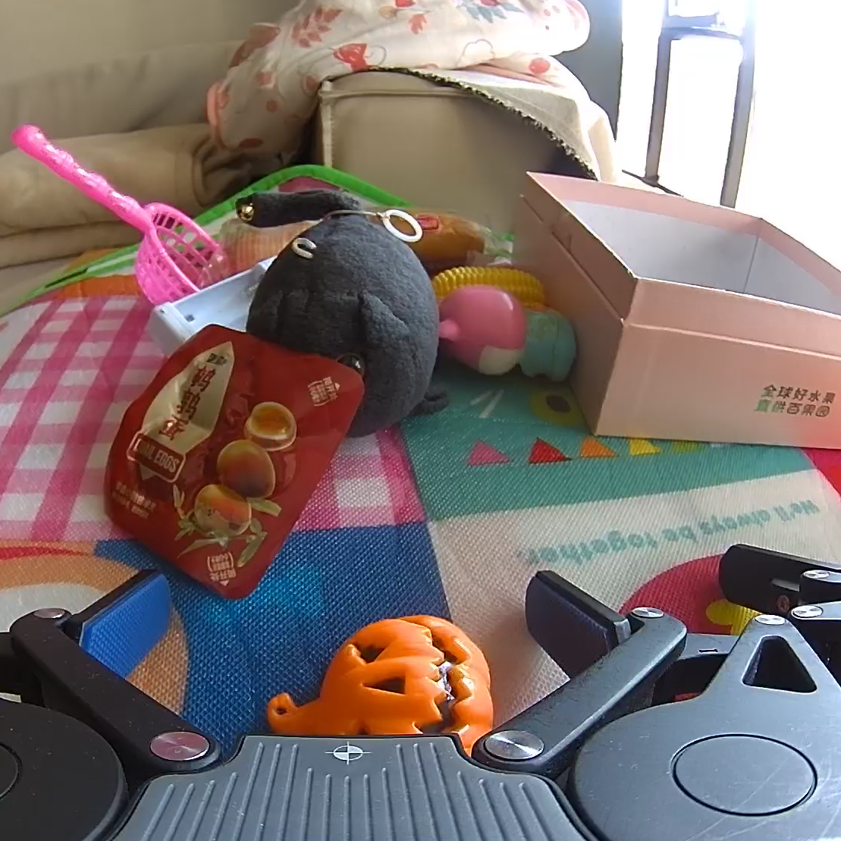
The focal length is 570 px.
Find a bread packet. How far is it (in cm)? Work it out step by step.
Location: (220, 454)
Edge pixels: (157, 554), (281, 347)
Size in the image = √((281 - 157)² + (554 - 347)²) = 241 px
True size ≈ 7.6 cm
Distance from the camera = focal length × true size / size in the image = 570 × 7.6 / 241 = 18.0 cm
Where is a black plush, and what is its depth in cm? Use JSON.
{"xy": [359, 304], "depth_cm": 17.7}
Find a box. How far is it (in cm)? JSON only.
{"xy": [713, 327], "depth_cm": 18.0}
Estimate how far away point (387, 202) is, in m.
0.427
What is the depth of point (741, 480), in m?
0.192
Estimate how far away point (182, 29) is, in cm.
94.3
